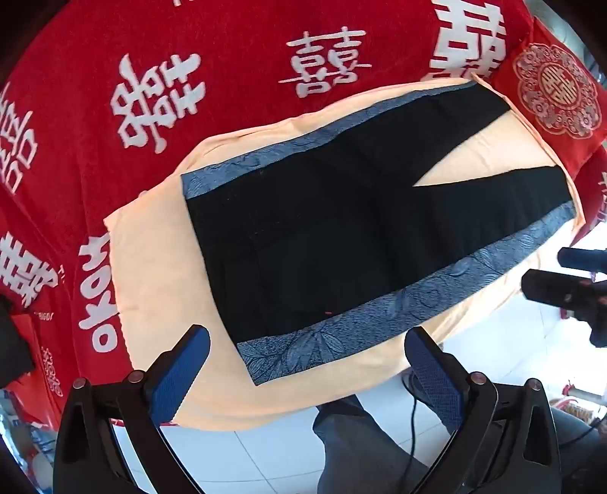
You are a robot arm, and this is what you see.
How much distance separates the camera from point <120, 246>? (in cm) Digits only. 43
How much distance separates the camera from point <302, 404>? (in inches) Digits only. 12
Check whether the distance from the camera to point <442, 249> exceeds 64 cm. no
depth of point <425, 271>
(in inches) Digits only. 12
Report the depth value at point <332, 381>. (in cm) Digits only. 30
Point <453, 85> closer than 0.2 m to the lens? no
